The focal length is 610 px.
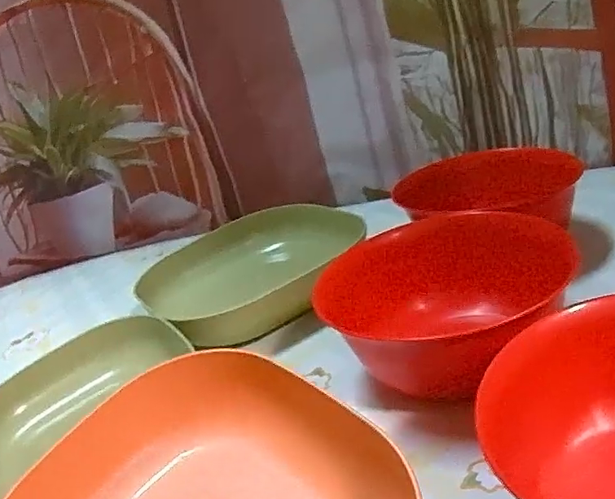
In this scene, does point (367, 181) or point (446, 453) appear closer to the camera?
point (446, 453)

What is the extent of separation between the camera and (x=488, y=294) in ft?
0.99

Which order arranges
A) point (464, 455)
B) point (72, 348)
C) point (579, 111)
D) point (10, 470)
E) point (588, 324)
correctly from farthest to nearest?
point (579, 111)
point (72, 348)
point (10, 470)
point (464, 455)
point (588, 324)

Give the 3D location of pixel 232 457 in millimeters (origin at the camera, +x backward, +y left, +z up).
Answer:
(-210, 28, -74)

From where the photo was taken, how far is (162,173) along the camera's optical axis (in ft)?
2.29

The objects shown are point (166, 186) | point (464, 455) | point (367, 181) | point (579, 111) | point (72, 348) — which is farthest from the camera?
point (166, 186)

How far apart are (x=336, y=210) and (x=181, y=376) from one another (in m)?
0.23

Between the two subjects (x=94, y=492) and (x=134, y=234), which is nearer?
(x=94, y=492)

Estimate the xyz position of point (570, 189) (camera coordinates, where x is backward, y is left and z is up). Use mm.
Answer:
(-320, -145, 39)

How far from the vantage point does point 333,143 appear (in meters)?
0.63

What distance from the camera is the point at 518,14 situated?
1.687 feet

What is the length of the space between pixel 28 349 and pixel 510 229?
1.294 ft

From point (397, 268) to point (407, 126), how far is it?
0.32 meters

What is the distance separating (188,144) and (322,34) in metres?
0.19

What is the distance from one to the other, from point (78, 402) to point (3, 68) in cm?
53.1

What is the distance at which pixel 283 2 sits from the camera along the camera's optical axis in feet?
1.88

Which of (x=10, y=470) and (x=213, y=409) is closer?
(x=213, y=409)

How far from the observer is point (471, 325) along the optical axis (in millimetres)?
300

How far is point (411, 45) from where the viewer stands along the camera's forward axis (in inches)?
22.10

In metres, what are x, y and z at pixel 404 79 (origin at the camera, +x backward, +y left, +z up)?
(-0.578, -0.089, 0.170)

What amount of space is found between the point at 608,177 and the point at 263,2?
1.195ft

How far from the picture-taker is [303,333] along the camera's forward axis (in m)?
0.35

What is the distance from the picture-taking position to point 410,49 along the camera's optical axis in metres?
0.56
